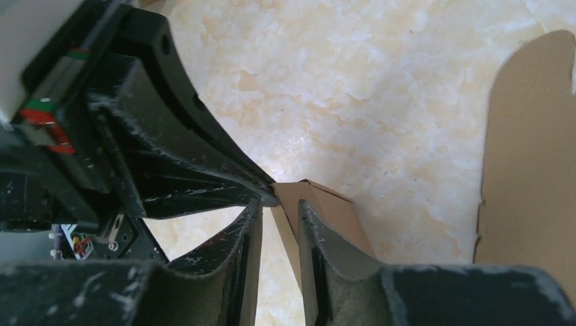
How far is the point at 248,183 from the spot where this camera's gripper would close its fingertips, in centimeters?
2.6

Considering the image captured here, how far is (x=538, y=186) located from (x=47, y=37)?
33.2 centimetres

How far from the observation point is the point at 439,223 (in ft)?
0.888

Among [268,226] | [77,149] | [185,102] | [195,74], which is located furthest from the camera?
[195,74]

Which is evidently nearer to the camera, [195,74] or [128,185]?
[128,185]

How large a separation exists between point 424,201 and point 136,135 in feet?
0.846

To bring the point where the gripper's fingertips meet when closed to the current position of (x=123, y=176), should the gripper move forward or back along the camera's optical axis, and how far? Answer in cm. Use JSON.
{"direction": "back", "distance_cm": 2.1}

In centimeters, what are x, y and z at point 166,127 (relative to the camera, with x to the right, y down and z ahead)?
(-5.0, -1.5, 11.9)

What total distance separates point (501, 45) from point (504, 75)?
0.033 metres

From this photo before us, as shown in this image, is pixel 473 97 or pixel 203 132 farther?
pixel 473 97

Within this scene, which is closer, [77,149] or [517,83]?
[77,149]

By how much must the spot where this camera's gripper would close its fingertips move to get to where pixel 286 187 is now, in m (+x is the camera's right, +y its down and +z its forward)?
(0.003, -0.006, 0.045)

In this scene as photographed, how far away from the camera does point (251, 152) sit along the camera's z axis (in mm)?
364

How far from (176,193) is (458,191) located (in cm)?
24.4

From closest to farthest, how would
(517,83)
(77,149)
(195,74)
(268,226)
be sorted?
(77,149) < (517,83) < (268,226) < (195,74)

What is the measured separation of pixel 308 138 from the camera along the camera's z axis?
0.338 metres

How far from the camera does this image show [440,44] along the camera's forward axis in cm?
30.0

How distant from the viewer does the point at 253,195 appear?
17.4 centimetres

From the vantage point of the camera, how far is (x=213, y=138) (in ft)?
0.487

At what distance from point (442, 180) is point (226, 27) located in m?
0.346

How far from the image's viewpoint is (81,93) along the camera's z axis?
0.090m

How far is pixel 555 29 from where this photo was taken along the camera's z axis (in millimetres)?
263

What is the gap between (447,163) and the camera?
0.277 m

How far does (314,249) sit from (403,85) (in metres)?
0.269

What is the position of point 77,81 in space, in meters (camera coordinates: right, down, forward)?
(-0.065, -0.026, 0.089)

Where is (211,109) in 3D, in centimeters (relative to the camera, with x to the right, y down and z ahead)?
(-10.5, -7.6, 40.1)

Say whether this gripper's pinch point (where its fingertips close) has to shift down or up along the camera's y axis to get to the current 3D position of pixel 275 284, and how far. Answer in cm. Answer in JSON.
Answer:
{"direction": "down", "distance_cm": 11.0}
